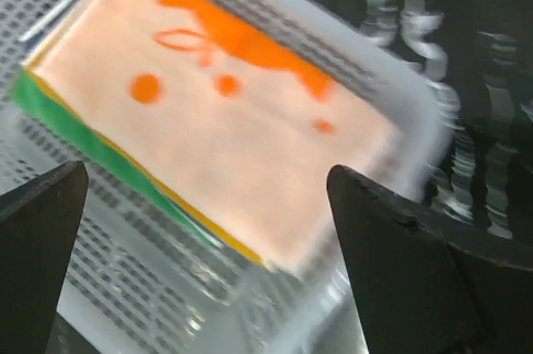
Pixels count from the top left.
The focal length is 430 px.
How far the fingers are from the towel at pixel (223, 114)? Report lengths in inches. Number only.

6.3

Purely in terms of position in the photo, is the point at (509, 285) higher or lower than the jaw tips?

lower

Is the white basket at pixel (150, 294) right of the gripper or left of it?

left

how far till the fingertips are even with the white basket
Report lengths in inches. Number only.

1.2

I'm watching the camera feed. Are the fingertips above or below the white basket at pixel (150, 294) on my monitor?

above

